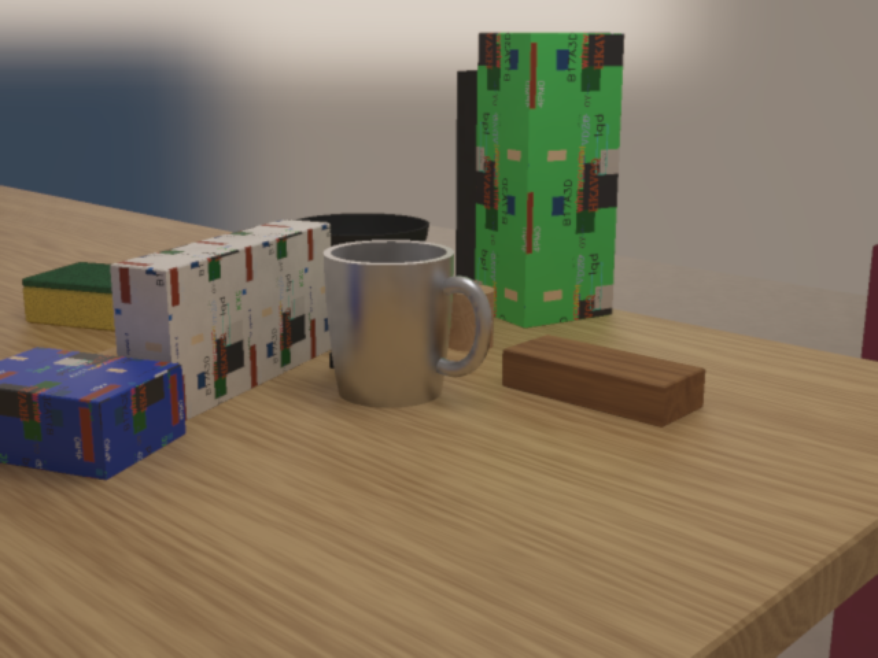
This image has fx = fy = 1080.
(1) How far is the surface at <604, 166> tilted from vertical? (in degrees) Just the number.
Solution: 0
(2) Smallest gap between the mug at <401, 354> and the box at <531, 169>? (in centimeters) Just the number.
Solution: 14.1
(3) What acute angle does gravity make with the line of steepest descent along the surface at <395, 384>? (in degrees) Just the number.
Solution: 8
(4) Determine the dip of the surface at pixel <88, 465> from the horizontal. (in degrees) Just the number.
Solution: 90
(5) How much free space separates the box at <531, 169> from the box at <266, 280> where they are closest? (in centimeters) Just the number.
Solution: 15.1
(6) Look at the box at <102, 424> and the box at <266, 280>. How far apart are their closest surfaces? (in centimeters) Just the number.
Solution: 0.9
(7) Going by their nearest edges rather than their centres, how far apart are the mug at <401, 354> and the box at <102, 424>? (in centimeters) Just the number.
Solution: 9.8
